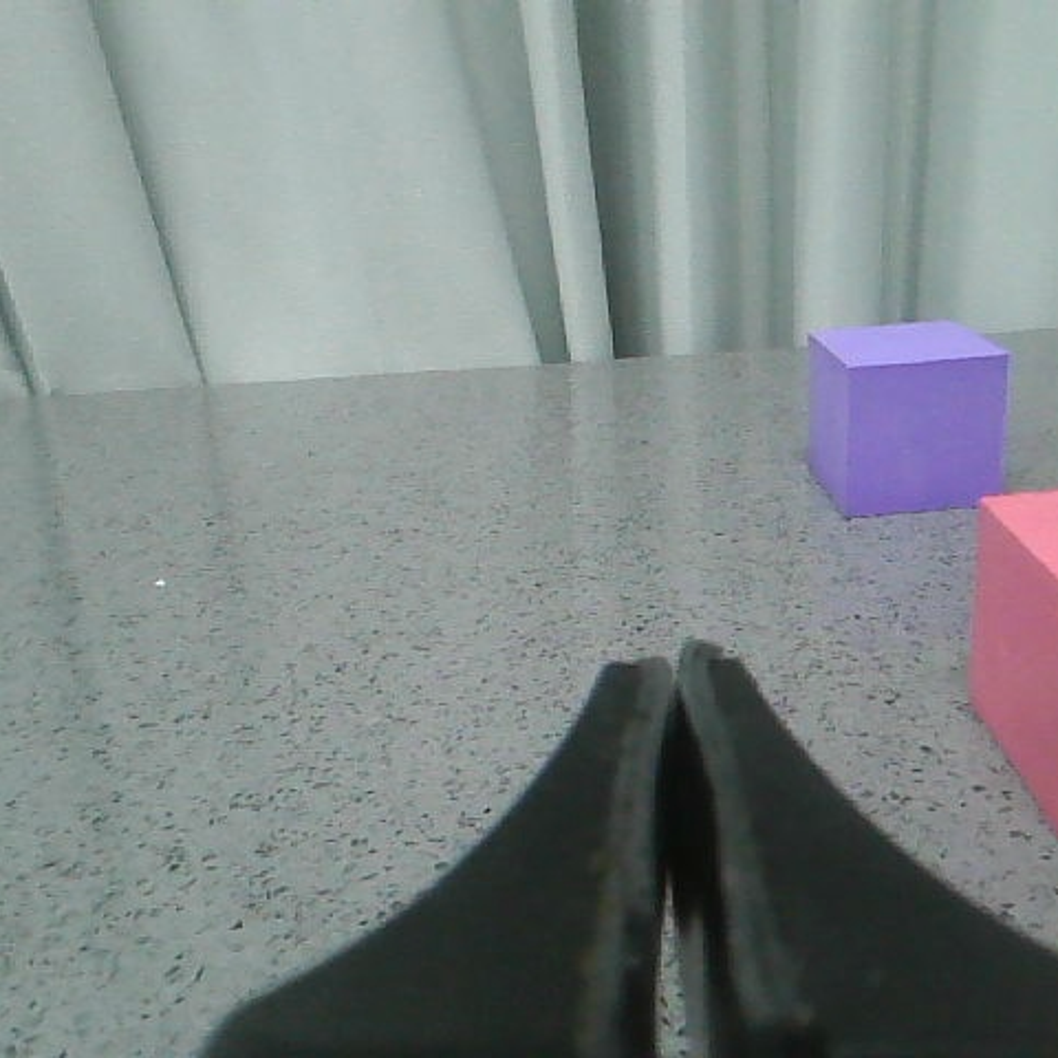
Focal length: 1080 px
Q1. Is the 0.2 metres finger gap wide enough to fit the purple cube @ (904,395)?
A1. Yep

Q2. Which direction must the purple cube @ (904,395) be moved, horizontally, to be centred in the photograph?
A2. Left

